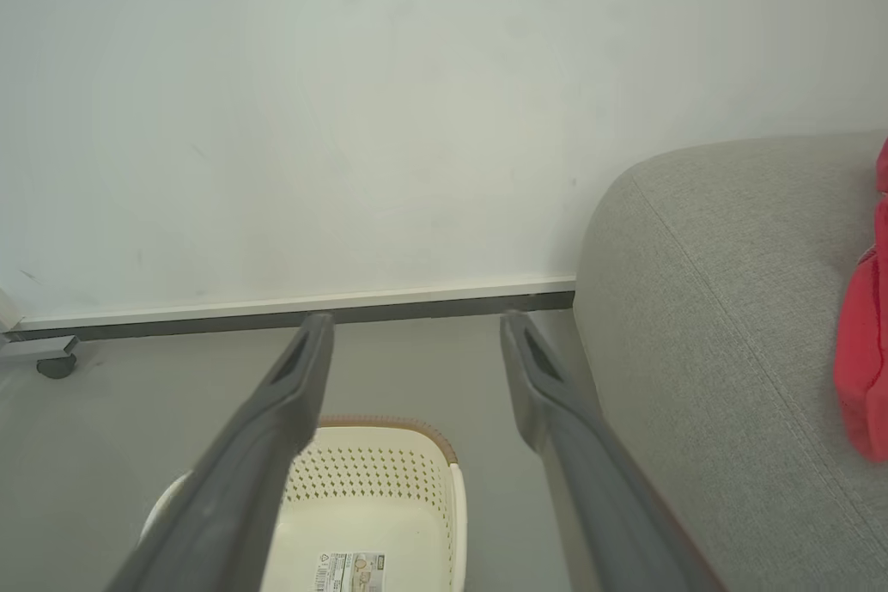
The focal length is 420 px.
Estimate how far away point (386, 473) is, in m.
0.522
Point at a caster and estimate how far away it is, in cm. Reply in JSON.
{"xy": [55, 367], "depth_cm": 79.2}
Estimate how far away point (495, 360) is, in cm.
70.4
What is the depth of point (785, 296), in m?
0.276
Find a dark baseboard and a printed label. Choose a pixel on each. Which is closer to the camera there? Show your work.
Dark baseboard: pixel (555, 301), depth ≈ 75.5 cm
Printed label: pixel (349, 571), depth ≈ 49.9 cm
Comparison: 49.9 < 75.5
Closer: printed label
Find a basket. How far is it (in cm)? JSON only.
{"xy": [372, 513], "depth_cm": 54.1}
